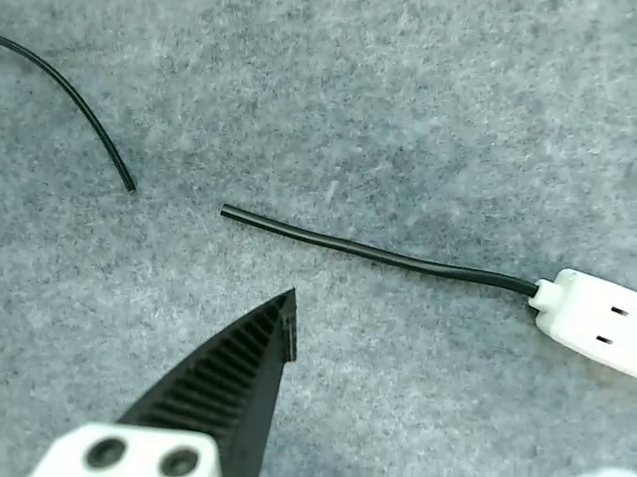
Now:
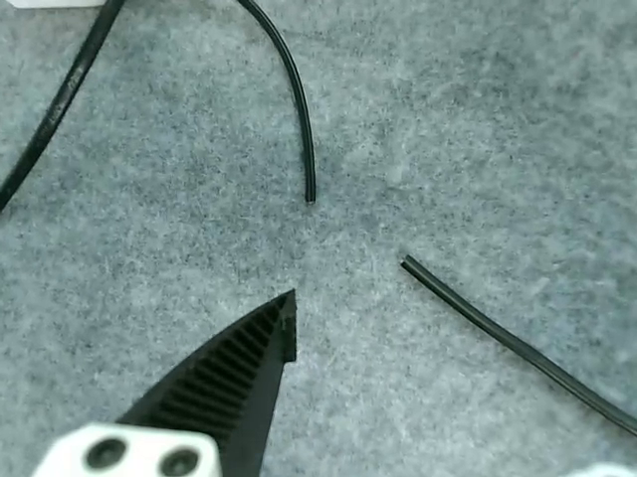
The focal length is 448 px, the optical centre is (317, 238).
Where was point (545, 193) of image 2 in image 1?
[312, 110]
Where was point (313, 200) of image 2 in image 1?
[132, 188]
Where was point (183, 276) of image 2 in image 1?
[61, 290]
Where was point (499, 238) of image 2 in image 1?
[290, 162]
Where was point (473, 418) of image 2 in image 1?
[324, 311]
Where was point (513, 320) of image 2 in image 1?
[326, 223]
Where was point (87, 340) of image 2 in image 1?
[12, 369]
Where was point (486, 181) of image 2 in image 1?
[262, 119]
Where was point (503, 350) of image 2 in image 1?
[326, 250]
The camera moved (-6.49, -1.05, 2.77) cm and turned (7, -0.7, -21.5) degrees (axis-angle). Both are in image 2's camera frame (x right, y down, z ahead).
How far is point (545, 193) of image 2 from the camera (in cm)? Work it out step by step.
In image 1: (312, 110)
Lens distortion: small
Without the rotation = (312, 110) rotated by (-7, 0.7, 21.5) degrees = (353, 174)
Parallax in x = 353 - 545 = -192 px
Pixels from centre = 353 - 317 = 36 px
Depth = (focal length * move right - pixels from centre * move ahead) / parallax = (448 * (-6.49) - 36 * 2.77) / (-192) = (-2907.52 - 99.72) / (-192) = -3007.24 / (-192) = 15.7 cm
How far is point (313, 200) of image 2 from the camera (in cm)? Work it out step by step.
In image 1: (132, 188)
Lens distortion: small
Without the rotation = (132, 188) rotated by (-7, 0.7, 21.5) degrees = (161, 180)
Parallax in x = 161 - 313 = -152 px
Pixels from centre = 161 - 317 = -156 px
Depth = (focal length * move right - pixels from centre * move ahead) / parallax = (448 * (-6.49) - (-156) * 2.77) / (-152) = (-2907.52 - (-432.12)) / (-152) = -2475.4 / (-152) = 16.3 cm
